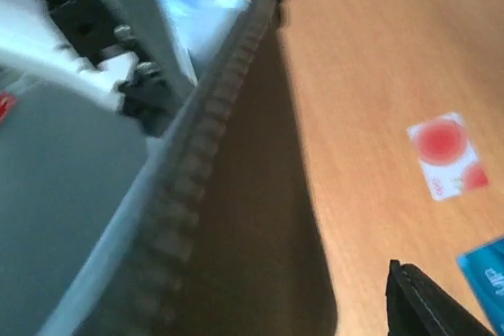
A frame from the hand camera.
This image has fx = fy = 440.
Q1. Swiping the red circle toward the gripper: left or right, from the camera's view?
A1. left

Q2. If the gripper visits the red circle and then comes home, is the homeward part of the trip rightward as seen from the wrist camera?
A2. no

